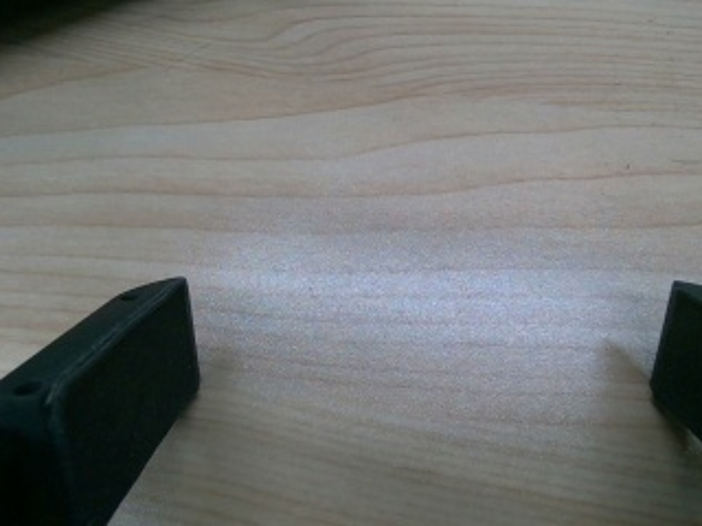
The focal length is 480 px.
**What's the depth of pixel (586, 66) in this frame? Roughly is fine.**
0.14 metres

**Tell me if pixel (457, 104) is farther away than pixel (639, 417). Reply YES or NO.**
YES

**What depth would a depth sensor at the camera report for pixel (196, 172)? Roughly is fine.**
0.12 metres

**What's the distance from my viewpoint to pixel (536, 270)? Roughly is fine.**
0.11 metres

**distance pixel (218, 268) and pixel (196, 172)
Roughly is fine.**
0.03 metres

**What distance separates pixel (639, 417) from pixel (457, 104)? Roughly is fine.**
0.09 metres

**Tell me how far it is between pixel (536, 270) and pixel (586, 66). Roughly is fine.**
0.07 metres

